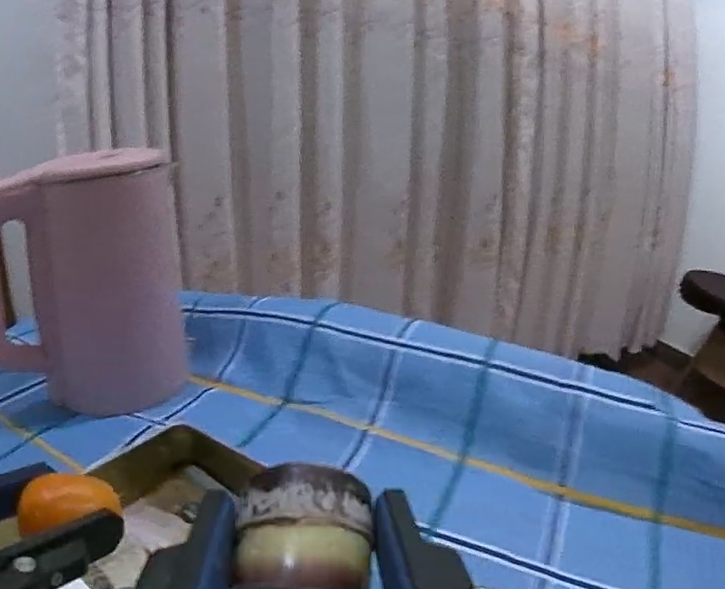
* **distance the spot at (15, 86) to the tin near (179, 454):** 92 centimeters
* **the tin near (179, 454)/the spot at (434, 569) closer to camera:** The spot at (434, 569)
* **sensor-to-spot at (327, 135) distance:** 117 centimeters
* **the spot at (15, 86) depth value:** 81 centimeters
